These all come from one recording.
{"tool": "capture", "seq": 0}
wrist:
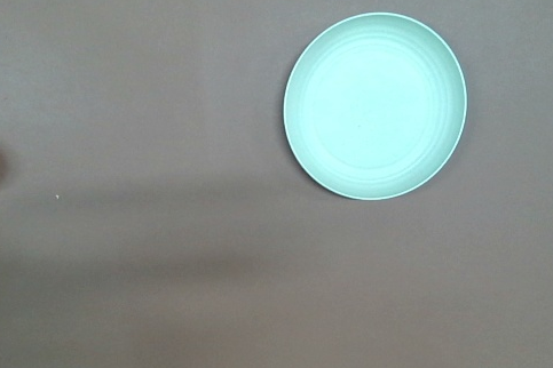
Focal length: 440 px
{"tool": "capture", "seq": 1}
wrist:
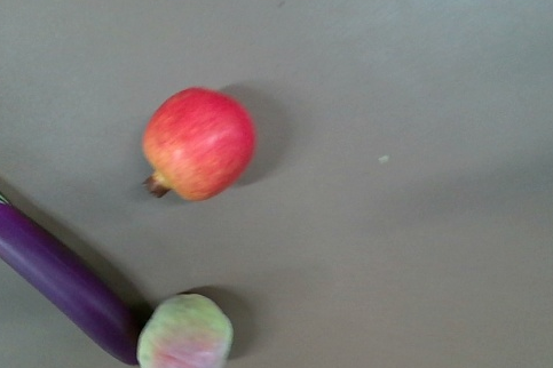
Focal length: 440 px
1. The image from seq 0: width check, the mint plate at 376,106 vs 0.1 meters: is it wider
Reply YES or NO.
YES
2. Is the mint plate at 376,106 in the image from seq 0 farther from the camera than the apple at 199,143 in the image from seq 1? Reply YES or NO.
YES
